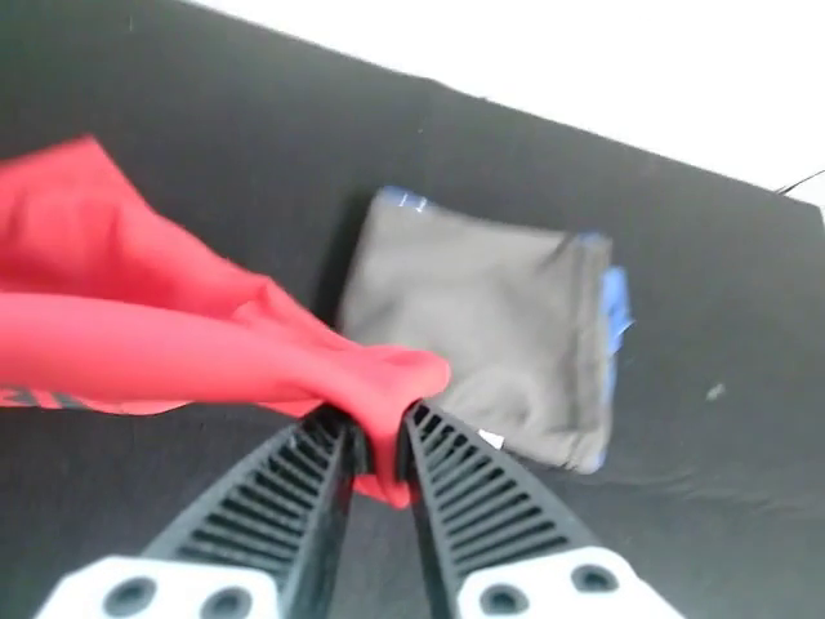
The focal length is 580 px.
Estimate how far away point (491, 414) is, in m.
0.353
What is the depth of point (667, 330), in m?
0.452
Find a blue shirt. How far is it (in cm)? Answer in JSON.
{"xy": [616, 302], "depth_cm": 42.6}
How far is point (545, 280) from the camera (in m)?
0.402
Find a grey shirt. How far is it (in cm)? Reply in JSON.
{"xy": [477, 335], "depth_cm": 37.0}
